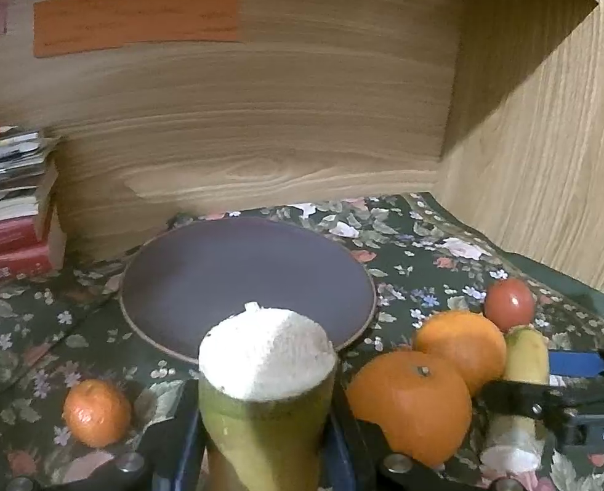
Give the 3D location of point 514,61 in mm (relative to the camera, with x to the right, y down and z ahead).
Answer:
(269, -238, 381)

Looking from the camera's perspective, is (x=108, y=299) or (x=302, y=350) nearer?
(x=302, y=350)

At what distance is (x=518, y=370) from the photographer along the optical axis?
200mm

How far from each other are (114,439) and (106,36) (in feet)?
1.131

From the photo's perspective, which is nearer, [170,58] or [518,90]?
[170,58]

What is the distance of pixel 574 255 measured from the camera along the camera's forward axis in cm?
35.7

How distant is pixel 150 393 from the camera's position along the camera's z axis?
20.0 centimetres

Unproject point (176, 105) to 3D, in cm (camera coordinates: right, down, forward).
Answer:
(-12.5, -14.8, 35.8)

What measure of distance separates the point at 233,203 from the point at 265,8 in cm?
22.8

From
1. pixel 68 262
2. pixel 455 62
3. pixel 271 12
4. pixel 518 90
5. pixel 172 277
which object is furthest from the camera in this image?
pixel 455 62

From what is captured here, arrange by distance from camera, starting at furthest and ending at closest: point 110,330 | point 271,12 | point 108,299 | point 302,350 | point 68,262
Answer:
point 271,12
point 68,262
point 108,299
point 110,330
point 302,350

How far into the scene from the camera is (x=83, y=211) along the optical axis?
0.357 metres

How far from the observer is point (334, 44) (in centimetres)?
39.6

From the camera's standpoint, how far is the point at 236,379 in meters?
0.077

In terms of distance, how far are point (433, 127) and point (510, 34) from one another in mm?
188

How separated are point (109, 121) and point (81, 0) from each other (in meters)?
0.135

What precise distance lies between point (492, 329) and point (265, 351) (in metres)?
0.187

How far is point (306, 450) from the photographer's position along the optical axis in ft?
0.269

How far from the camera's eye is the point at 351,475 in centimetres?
6.8

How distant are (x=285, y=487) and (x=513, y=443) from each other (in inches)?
5.54

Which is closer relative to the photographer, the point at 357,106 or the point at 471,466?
the point at 471,466

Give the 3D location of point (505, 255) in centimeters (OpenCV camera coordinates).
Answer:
(26.4, 0.5, 43.9)

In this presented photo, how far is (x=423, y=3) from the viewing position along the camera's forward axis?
1.333 feet
